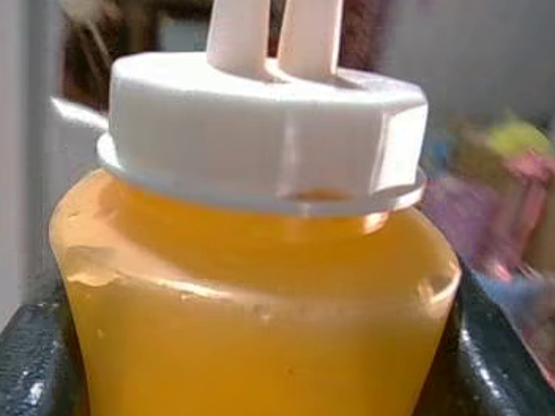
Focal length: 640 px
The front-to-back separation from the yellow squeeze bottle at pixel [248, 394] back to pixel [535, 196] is 117 centimetres.
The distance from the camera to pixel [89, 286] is 6 centimetres.
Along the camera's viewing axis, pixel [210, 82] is 6 centimetres out.
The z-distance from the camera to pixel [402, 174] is 7 centimetres.
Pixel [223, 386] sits 6 centimetres from the camera.
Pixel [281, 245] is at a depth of 6 centimetres.
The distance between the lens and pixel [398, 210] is 7 centimetres.
